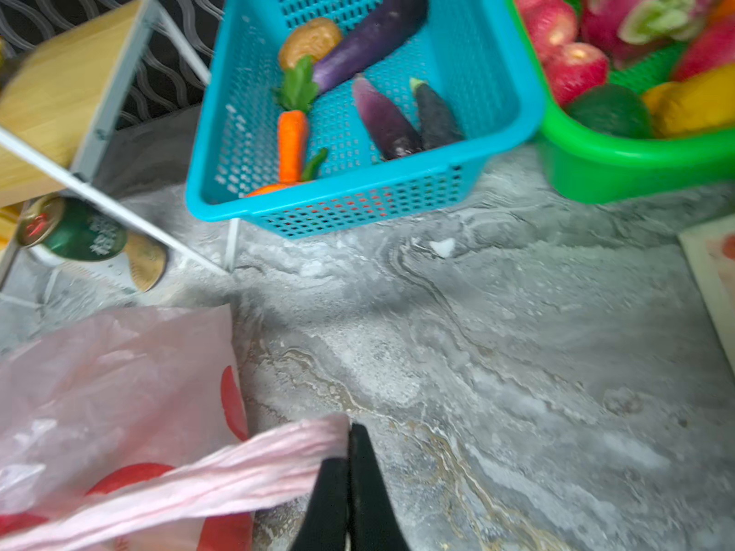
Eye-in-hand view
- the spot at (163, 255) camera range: 0.352 m.
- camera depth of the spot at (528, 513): 0.207 m.
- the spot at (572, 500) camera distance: 0.205 m.
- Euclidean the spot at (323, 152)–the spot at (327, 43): 0.140 m.
